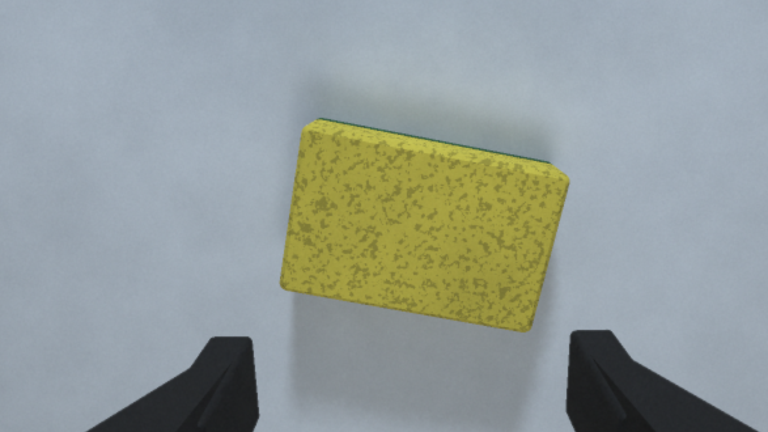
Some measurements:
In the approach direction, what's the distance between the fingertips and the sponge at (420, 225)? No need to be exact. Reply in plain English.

100 mm or so.

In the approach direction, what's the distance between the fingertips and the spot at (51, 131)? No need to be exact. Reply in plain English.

132 mm or so.

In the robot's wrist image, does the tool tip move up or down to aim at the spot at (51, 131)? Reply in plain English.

Move the hand up.

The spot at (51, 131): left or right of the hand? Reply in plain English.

Should be left.

